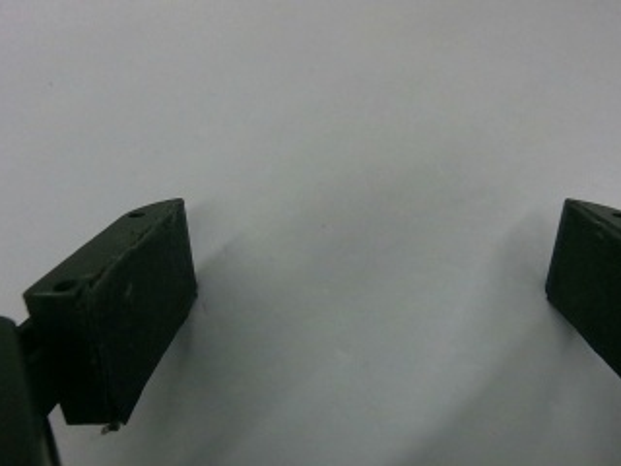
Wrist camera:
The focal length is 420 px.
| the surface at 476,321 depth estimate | 9.8 centimetres |
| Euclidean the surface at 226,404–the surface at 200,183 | 5.8 centimetres |
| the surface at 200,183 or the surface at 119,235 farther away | the surface at 200,183 |
